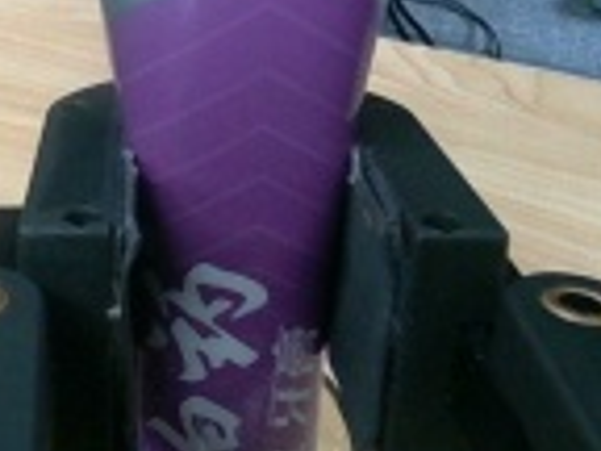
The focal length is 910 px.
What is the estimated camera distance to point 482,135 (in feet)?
1.373

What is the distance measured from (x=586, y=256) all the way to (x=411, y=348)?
1.010 feet

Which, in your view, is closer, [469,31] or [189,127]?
[189,127]

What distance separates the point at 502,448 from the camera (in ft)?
0.258

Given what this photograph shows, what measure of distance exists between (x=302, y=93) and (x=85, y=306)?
27 mm

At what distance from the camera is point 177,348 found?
92 millimetres

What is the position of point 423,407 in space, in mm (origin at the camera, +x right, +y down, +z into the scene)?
(10, 15, 84)

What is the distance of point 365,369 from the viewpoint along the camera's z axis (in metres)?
0.088

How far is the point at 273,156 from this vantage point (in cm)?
8.4

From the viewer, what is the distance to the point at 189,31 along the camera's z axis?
0.078 meters

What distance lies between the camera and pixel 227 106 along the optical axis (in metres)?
0.081

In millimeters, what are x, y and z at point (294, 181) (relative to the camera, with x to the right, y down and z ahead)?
(-1, -4, 86)

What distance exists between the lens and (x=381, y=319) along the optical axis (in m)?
0.083

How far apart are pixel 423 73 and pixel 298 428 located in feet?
1.201

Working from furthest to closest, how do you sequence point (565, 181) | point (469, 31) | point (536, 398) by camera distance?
point (469, 31) > point (565, 181) > point (536, 398)

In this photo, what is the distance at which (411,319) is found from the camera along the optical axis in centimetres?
8.0

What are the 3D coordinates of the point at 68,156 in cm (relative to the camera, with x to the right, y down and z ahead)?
(-2.2, -0.6, 8.3)

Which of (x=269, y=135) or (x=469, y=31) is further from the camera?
(x=469, y=31)

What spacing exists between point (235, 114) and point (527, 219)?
32.0cm

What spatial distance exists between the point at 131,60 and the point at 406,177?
2.7cm

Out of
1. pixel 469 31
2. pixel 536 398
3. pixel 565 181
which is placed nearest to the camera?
pixel 536 398
